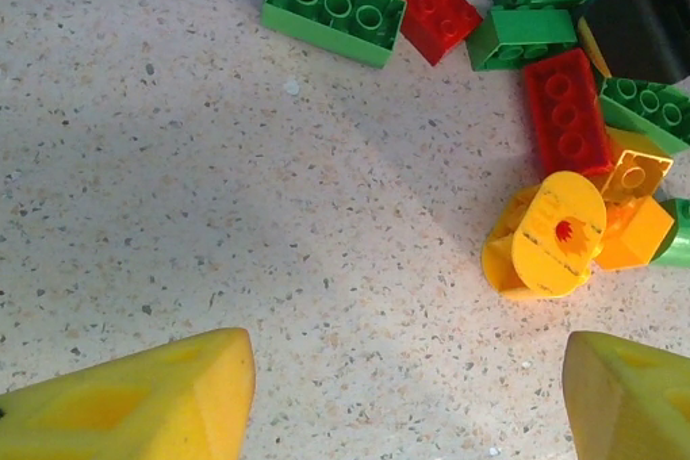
the green brick @ (x=314, y=4) gripper-relative location = left: 4.5 cm, up: 2.8 cm and forward: 18.7 cm
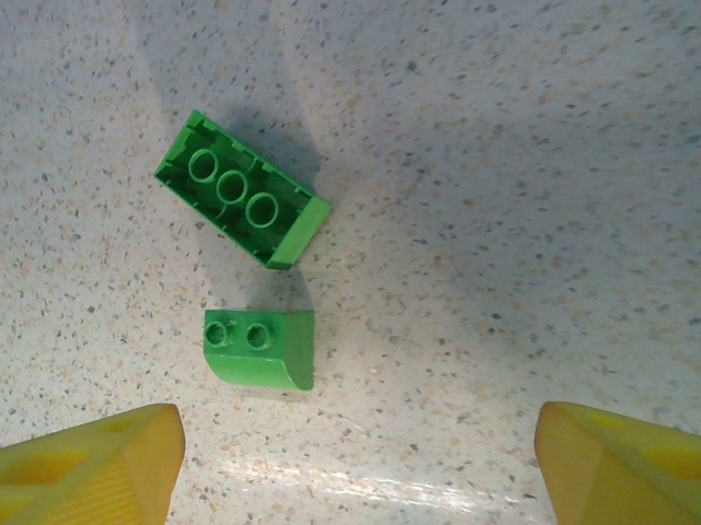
the green block @ (x=256, y=205) gripper-relative location = left: 3.8 cm, up: 2.2 cm and forward: 8.7 cm
